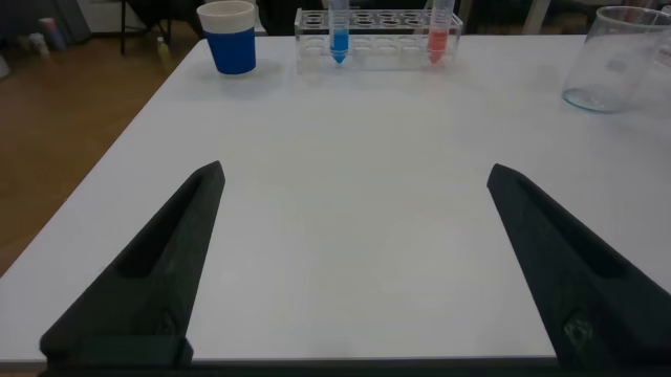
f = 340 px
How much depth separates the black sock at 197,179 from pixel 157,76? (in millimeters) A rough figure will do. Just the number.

no black sock in this image

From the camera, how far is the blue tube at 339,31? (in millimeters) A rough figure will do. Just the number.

482

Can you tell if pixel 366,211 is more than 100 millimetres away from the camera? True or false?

true

